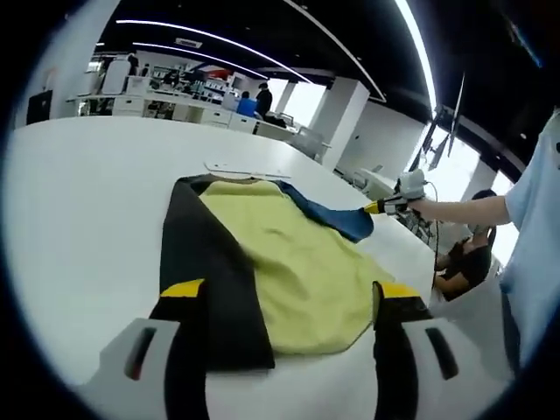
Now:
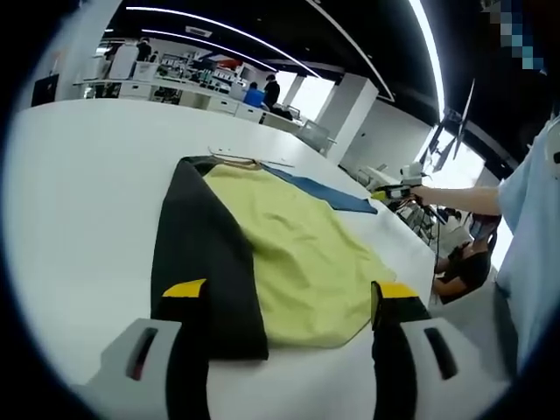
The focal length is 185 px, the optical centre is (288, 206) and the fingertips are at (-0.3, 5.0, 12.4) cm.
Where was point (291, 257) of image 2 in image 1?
[290, 269]
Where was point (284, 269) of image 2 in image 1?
[285, 282]
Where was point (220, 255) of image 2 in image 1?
[221, 272]
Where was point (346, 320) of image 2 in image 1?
[347, 326]
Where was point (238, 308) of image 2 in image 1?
[241, 318]
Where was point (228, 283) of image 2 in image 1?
[230, 296]
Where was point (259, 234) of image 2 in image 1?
[257, 248]
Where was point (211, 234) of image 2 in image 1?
[210, 251]
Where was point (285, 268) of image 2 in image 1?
[285, 280]
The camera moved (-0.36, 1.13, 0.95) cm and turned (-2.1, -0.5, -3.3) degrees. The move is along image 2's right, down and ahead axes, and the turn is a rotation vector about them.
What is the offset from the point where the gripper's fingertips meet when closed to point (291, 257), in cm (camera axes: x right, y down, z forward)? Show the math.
Same point in image 1: (290, 269)
Lens distortion: small
Without the rotation = (290, 269) rotated by (2.1, 0.5, 3.3) degrees = (288, 262)
Parallax in y = 262 - 257 = 5 px, too small to triangulate
Depth: about 21.8 cm
Right of the camera: about 0.4 cm
Down from the camera: about 6.2 cm
Offset = (right, down, depth) - fingertips = (0.4, 6.2, 21.8) - (-0.3, 5.0, 12.4) = (0.7, 1.2, 9.4) cm
Between the fingers? no
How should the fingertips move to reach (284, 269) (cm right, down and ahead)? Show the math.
Same point in image 1: (285, 282)
Lens distortion: small
Without the rotation = (285, 282) rotated by (2.1, 0.5, 3.3) degrees = (283, 274)
Parallax in y = 274 - 269 = 5 px, too small to triangulate
Depth: about 21.2 cm
Right of the camera: about -0.4 cm
Down from the camera: about 7.6 cm
Offset = (right, down, depth) - fingertips = (-0.4, 7.6, 21.2) - (-0.3, 5.0, 12.4) = (-0.1, 2.6, 8.8) cm
Between the fingers? no
